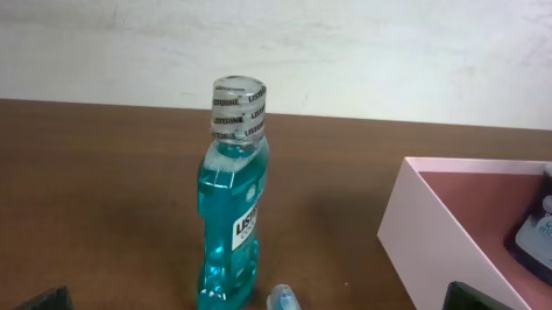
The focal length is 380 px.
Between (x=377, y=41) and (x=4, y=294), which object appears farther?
(x=377, y=41)

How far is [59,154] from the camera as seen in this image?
454 mm

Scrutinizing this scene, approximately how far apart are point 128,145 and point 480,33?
1.822ft

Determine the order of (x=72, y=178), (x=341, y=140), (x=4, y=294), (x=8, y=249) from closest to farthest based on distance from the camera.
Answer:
(x=4, y=294)
(x=8, y=249)
(x=72, y=178)
(x=341, y=140)

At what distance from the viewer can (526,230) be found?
0.365m

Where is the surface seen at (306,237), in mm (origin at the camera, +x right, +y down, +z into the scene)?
(30, 82, 374)

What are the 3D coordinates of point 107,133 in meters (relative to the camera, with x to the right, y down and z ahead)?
(-0.233, -0.030, 0.516)

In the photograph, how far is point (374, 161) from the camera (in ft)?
1.737

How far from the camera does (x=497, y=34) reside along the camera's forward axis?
0.612m

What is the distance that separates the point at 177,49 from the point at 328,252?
38.5cm

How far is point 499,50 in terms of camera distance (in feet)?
2.049

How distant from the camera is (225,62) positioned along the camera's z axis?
0.588 meters

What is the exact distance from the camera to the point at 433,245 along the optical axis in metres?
0.292

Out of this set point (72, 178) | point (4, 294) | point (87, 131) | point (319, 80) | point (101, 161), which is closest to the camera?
point (4, 294)

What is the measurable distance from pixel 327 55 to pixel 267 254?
1.198 ft

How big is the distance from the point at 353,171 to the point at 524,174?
19.0 centimetres

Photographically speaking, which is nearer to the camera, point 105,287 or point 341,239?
point 105,287

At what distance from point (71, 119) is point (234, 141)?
419 millimetres

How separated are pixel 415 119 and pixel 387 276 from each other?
0.399 meters

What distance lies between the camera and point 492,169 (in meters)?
0.357

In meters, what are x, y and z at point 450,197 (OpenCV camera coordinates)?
(0.166, 0.041, 0.365)

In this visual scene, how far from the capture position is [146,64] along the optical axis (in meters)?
0.576

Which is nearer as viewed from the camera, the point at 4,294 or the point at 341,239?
the point at 4,294
